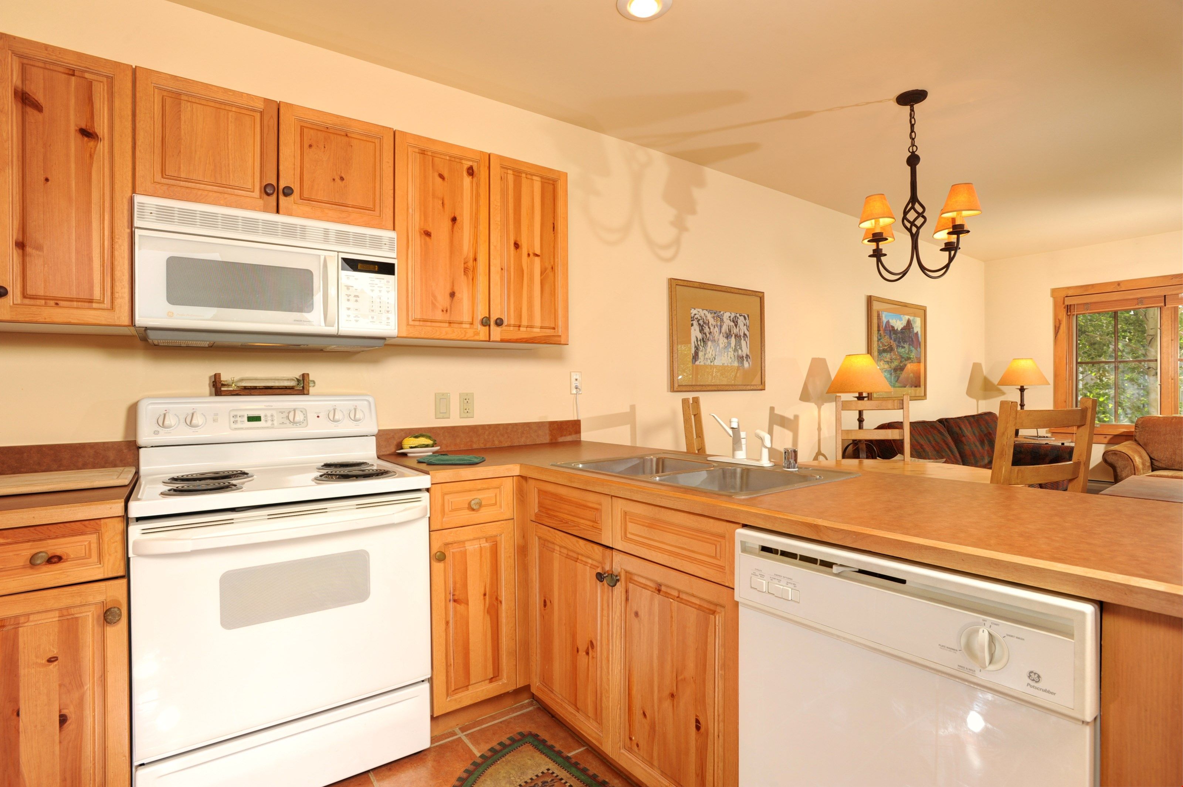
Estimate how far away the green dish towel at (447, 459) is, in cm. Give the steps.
Endpoints: (417, 459), (485, 459)
Actual span ~ 25.3 cm
Span in the image = 485 - 417 = 68 px
Focal length ~ 590 px
Depth = focal length * actual span / span in the image = 590 * 25.3 / 68 = 219.5 cm
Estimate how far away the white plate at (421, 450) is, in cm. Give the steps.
Endpoints: (395, 453), (440, 449)
Actual span ~ 18.4 cm
Span in the image = sqrt((440 - 395)**2 + (453 - 449)**2) = 45 px
Depth = focal length * actual span / span in the image = 590 * 18.4 / 45 = 241.2 cm
